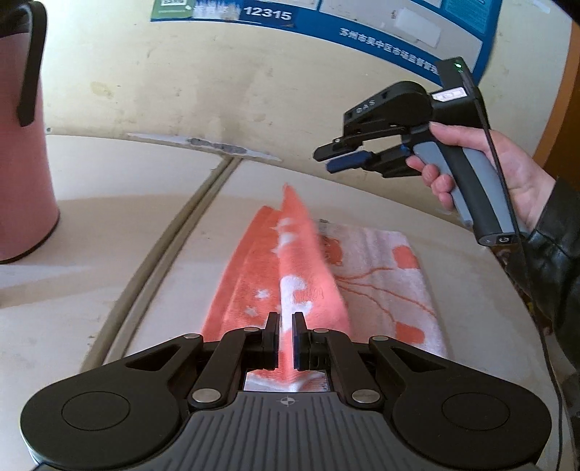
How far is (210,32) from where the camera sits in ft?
1.259

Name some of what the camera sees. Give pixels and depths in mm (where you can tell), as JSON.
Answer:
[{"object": "pink cylindrical container", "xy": [22, 152]}, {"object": "cream wall", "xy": [218, 91], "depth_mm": 467}, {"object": "white table", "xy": [109, 290], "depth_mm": 227}, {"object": "orange towel", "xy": [305, 268]}]

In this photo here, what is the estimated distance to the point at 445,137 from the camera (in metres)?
0.179

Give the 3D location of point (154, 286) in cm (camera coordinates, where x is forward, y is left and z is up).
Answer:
(24.6, 13.0, -3.5)

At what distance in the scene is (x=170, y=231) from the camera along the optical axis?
31.1 cm

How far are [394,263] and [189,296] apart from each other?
0.261 metres

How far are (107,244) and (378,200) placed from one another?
473mm

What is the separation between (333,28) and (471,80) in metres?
0.349

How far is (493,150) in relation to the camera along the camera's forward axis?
0.494 feet

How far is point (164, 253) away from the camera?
284 mm

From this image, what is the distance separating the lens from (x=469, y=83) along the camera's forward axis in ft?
0.507

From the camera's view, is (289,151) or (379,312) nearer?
(379,312)

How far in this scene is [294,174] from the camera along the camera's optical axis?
1.683ft

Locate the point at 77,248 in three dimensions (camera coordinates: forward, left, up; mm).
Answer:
(249, 242, 2)

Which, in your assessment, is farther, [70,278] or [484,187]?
[70,278]

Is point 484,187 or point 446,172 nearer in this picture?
point 484,187

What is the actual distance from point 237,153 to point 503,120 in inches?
24.13

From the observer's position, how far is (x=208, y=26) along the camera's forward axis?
1.227ft
